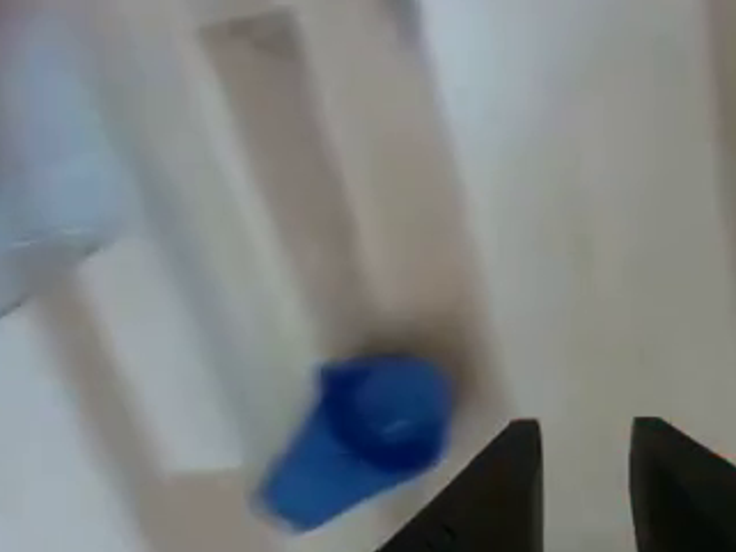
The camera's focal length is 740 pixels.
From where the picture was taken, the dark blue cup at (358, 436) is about 0.297 m away.
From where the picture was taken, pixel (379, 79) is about 0.259 m away.
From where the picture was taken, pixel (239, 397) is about 0.336 m away.
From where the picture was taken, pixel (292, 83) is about 0.272 m away.
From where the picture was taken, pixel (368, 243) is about 0.285 m away.
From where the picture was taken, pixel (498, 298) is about 0.273 m away.
